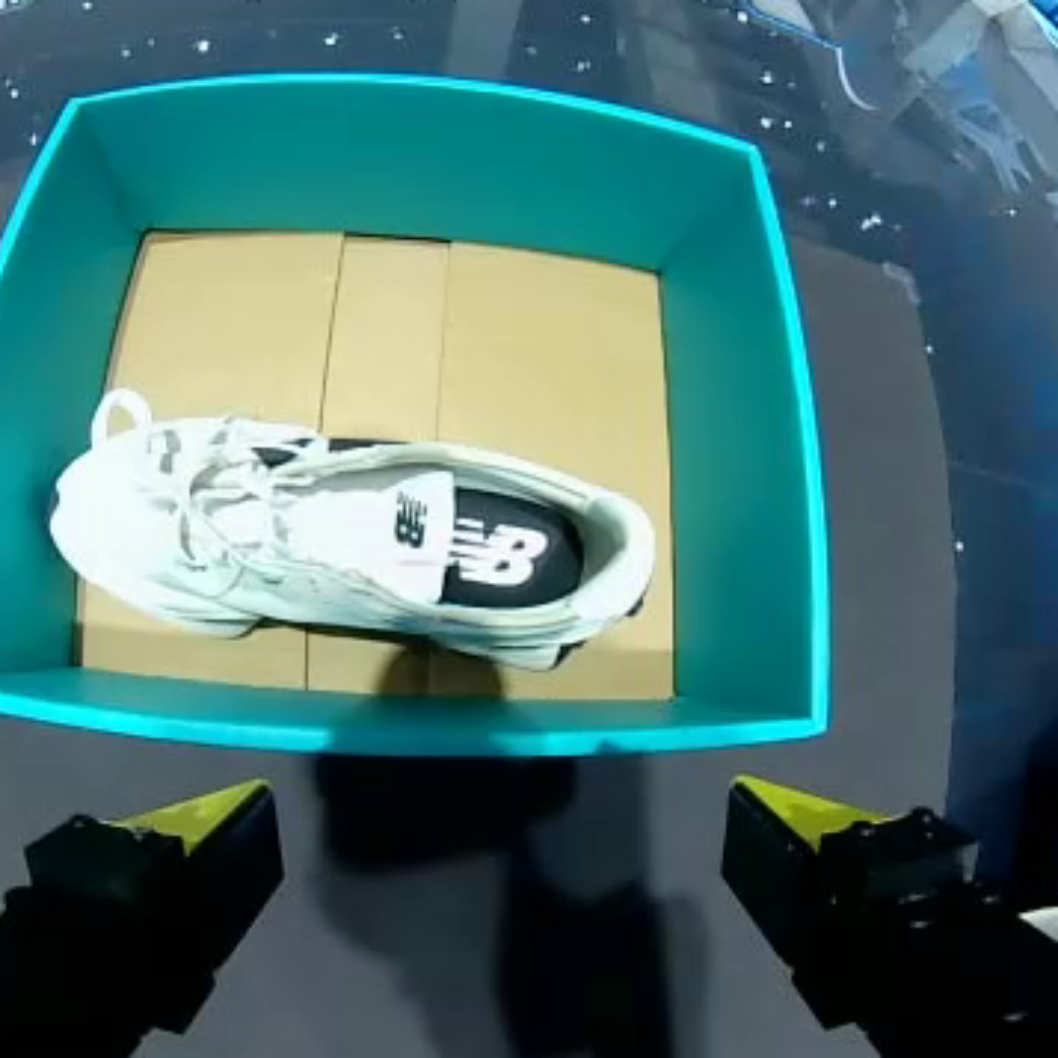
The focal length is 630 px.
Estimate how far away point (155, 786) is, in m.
0.304
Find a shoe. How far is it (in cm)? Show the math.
Location: (214, 523)
Edges: (338, 628), (368, 443)
Apparent size = sqrt((368 - 338)**2 + (628 - 443)**2) = 187 px
Physical size ~ 7.5 cm
Depth = focal length * physical size / apparent size = 630 * 7.5 / 187 = 25.3 cm
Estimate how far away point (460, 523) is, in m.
0.275
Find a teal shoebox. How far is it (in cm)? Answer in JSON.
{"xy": [434, 158], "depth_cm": 28.7}
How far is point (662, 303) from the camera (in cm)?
38.7
